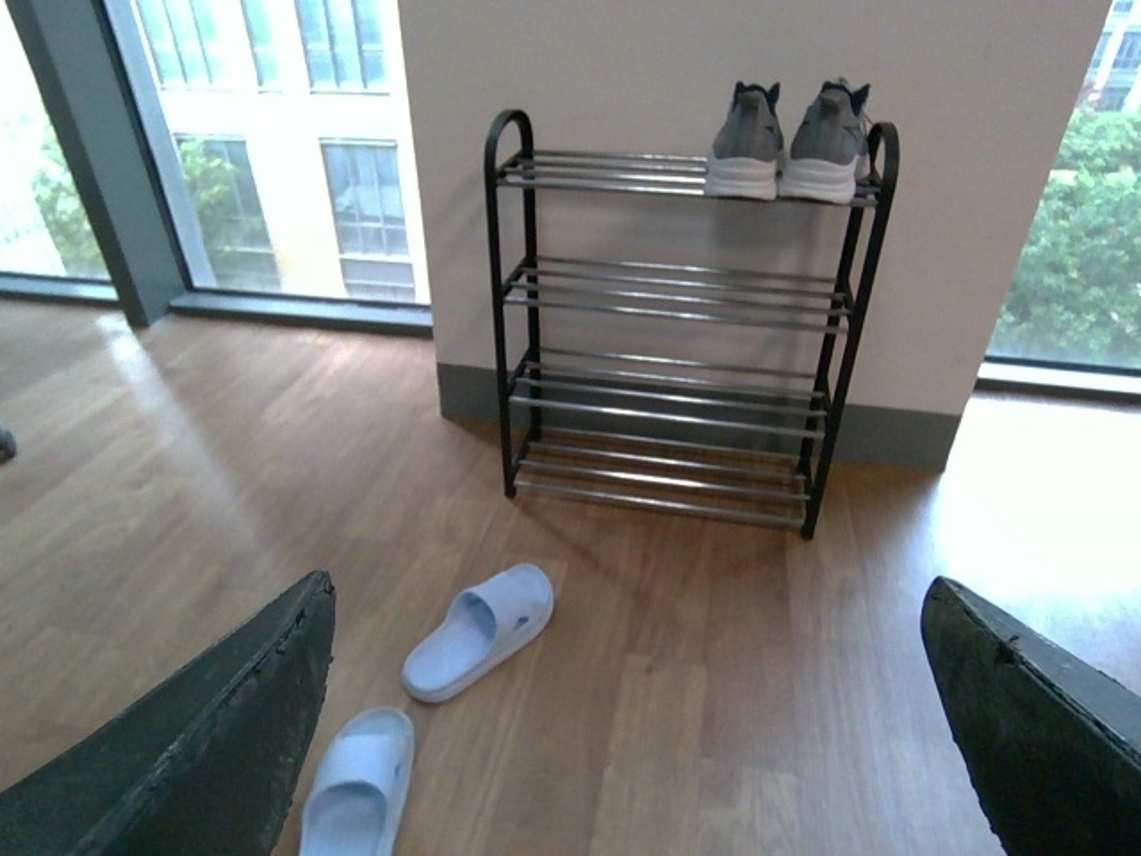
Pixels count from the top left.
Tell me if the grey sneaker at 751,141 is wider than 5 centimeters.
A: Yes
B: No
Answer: A: Yes
